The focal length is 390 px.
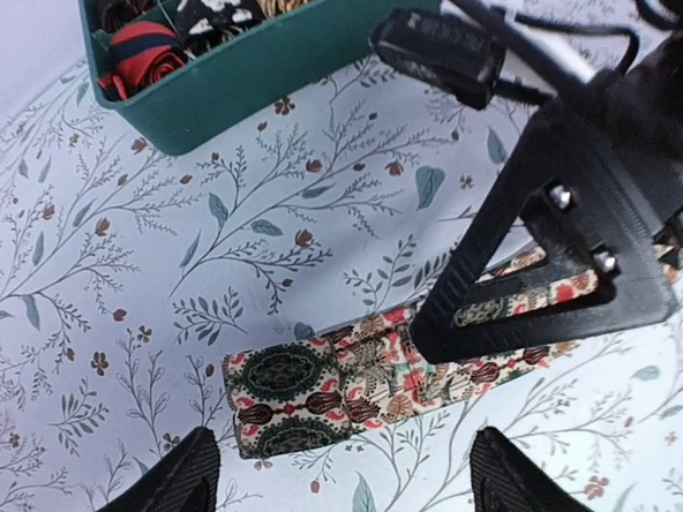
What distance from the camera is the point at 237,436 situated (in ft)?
0.610

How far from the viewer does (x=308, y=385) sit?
184mm

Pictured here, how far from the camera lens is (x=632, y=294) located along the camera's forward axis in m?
0.083

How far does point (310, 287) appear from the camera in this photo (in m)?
0.243

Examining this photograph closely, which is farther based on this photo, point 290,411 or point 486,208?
point 290,411

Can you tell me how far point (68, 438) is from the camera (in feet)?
0.738

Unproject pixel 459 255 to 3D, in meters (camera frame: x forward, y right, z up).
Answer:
(0.109, 0.034, 0.000)

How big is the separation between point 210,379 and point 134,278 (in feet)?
0.307

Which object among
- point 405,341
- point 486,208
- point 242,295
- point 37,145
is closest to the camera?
point 486,208

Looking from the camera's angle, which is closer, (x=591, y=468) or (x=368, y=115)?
(x=591, y=468)

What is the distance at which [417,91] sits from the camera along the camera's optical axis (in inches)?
10.98

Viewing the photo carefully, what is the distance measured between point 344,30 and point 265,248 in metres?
0.163

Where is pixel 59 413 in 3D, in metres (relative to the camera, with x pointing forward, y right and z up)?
(0.231, -0.215, -0.121)

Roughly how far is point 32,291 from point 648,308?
38.7cm

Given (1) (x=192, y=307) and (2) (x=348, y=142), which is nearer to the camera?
(1) (x=192, y=307)

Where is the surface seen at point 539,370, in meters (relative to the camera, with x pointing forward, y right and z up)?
(0.215, 0.121, -0.071)

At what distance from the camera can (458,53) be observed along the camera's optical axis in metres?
0.127

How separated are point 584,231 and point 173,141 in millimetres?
260

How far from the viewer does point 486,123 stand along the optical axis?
26.6 centimetres

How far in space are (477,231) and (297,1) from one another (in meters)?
0.243

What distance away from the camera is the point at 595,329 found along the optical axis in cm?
9.2

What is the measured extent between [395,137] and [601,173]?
19.9cm

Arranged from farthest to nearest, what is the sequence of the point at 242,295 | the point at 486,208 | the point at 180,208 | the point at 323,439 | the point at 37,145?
the point at 37,145 → the point at 180,208 → the point at 242,295 → the point at 323,439 → the point at 486,208
